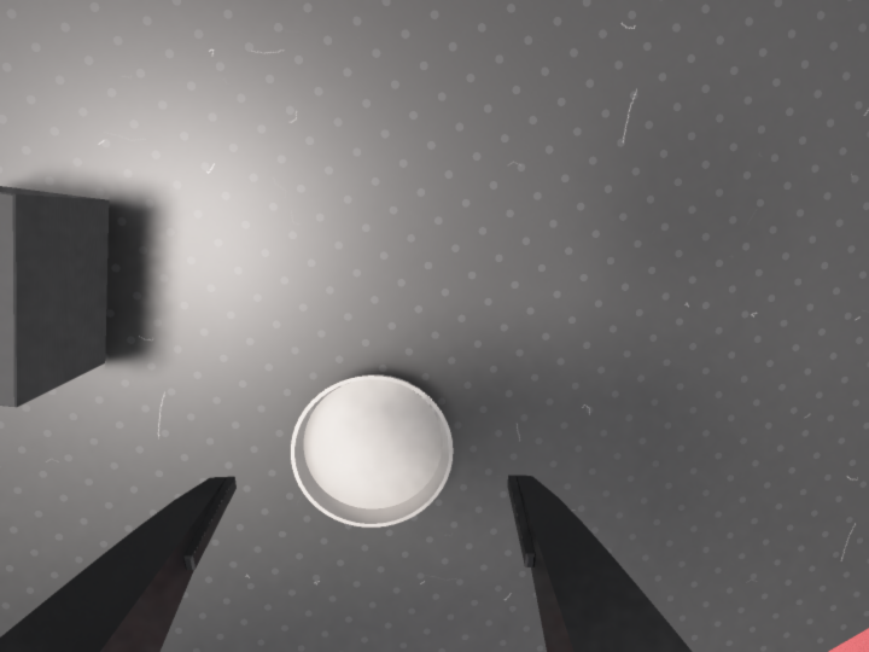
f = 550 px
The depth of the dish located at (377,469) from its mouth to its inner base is 9 millimetres.
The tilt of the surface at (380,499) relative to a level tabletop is 0°.
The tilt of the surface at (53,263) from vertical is 0°.
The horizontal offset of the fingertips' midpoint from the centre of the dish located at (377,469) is 28 millimetres.
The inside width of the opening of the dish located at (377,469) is 66 millimetres.
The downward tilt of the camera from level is 78°.
